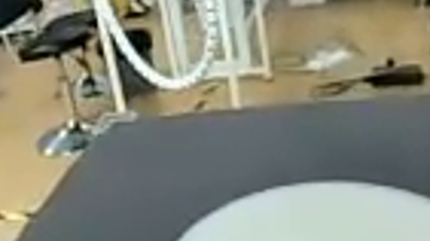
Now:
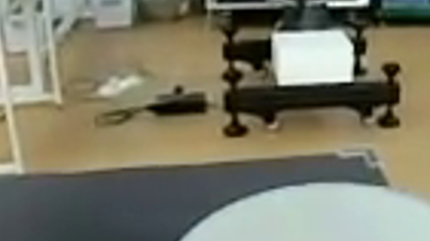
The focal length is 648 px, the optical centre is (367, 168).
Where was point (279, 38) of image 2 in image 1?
out of view
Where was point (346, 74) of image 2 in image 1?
out of view
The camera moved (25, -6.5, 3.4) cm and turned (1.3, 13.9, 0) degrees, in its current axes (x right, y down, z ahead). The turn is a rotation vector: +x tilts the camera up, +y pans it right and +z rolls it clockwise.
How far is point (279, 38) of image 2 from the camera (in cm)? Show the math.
Match in image 1: out of view, so can't triangulate
Estimated depth ~ 244.7 cm
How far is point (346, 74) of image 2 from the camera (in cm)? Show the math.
Match in image 1: out of view, so can't triangulate
Estimated depth ~ 249.7 cm
